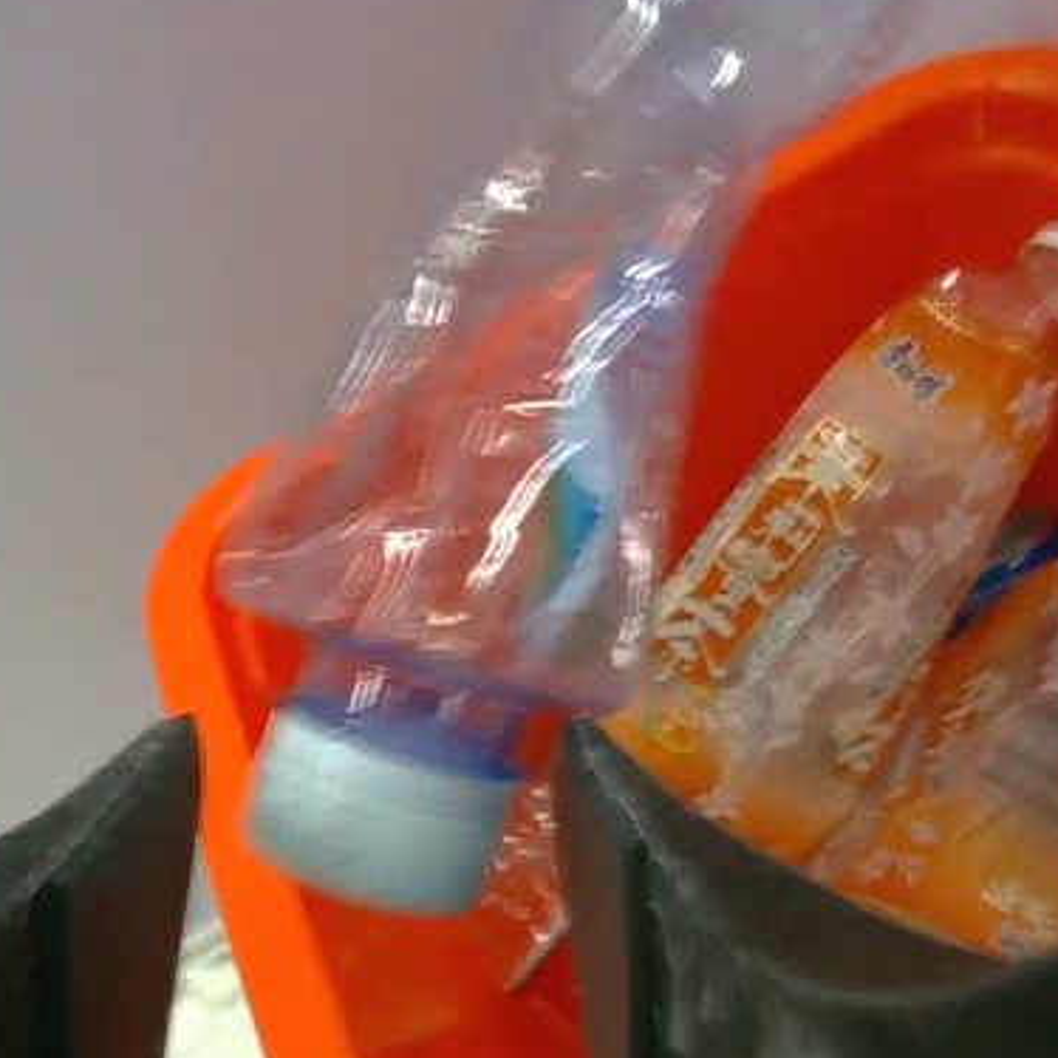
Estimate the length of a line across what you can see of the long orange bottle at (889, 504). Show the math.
True span ≈ 6.3 cm
Opposite edges: (776, 443), (982, 555)
Apparent span = √((982 - 776)² + (555 - 443)²) = 234 px
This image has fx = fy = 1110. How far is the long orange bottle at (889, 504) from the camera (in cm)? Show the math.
Depth = focal length · true span / apparent span = 1110 · 6.3 / 234 = 29.9 cm
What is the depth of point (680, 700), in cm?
32.2
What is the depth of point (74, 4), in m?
0.35
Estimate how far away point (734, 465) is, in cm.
38.2
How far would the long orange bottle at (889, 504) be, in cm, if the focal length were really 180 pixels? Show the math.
Depth = focal length · true span / apparent span = 180 · 6.3 / 234 = 4.8 cm
